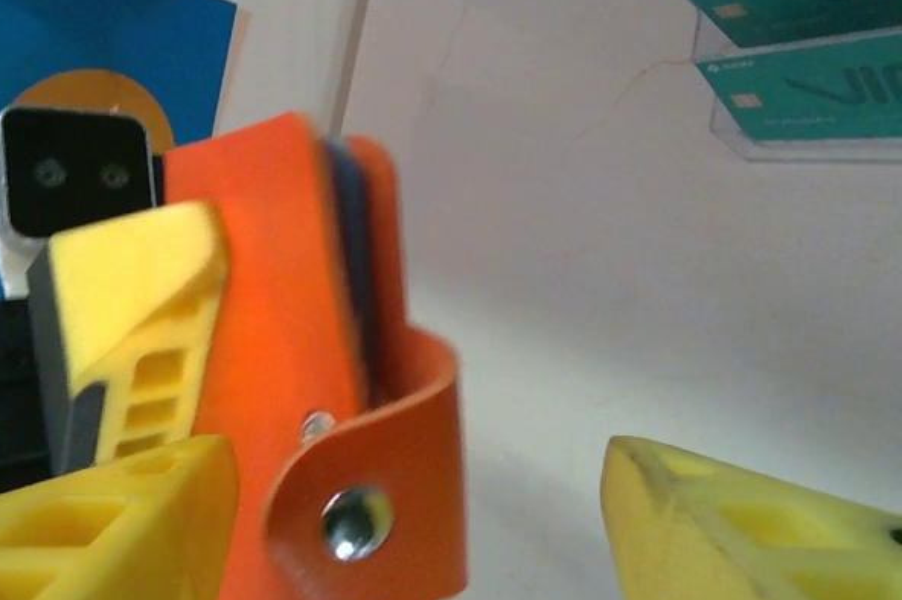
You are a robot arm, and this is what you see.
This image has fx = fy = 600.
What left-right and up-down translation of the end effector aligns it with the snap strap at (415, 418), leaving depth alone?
0.1 cm left / 1.6 cm up.
